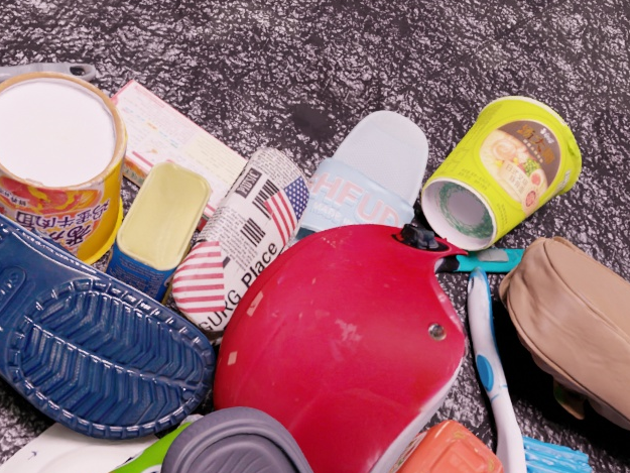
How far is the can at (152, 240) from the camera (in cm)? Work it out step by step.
Endpoints: (190, 170), (130, 285)
Actual size ≈ 10.2 cm
Size in the image = √((190 - 130)² + (285 - 170)²) = 130 px
Focal length ≈ 920 px
Distance = focal length · actual size / size in the image = 920 · 10.2 / 130 = 72.2 cm
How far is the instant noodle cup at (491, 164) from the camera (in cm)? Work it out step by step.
Endpoints: (427, 221), (565, 121)
Actual size ≈ 15.7 cm
Size in the image = √((565 - 427)² + (221 - 121)²) = 170 px
Distance = focal length · actual size / size in the image = 920 · 15.7 / 170 = 85.0 cm
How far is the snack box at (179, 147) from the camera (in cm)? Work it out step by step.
Endpoints: (111, 96), (233, 183)
Actual size ≈ 13.1 cm
Size in the image = √((233 - 111)² + (183 - 96)²) = 150 px
Distance = focal length · actual size / size in the image = 920 · 13.1 / 150 = 80.3 cm
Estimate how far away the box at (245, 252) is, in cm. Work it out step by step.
Endpoints: (294, 162), (188, 320)
Actual size ≈ 14.8 cm
Size in the image = √((294 - 188)² + (320 - 162)²) = 190 px
Distance = focal length · actual size / size in the image = 920 · 14.8 / 190 = 71.7 cm
